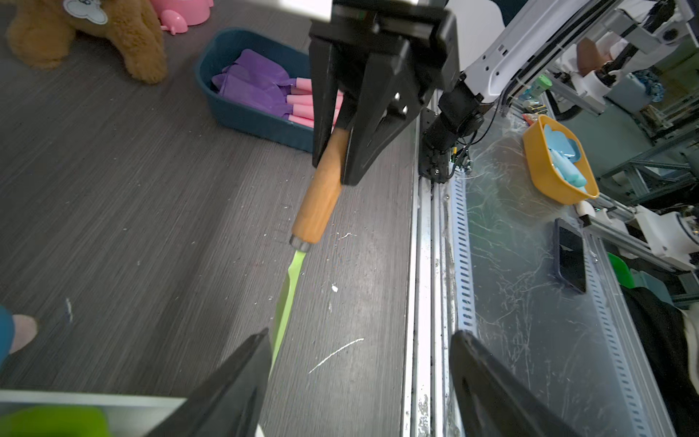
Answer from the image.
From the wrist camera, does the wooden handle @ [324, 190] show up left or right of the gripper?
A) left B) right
A) left
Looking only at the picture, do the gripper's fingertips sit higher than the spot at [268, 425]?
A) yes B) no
A) yes
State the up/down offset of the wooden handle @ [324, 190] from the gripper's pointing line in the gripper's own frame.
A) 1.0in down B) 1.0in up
B) 1.0in up
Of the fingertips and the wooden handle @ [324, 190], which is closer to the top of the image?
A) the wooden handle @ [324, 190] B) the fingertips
A) the wooden handle @ [324, 190]
